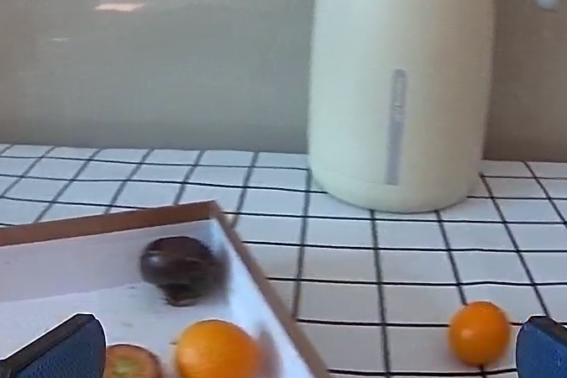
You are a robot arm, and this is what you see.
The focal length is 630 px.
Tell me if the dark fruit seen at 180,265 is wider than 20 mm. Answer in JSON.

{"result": true}

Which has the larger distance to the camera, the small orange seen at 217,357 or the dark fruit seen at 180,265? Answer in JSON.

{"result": "dark fruit"}

